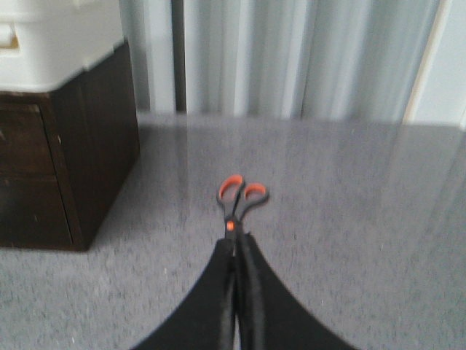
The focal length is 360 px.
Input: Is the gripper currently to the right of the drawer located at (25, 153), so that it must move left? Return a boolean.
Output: true
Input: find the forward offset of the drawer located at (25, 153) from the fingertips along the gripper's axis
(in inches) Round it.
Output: 9 inches
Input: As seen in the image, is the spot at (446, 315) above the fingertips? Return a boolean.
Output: false
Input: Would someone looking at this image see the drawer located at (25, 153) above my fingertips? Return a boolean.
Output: true
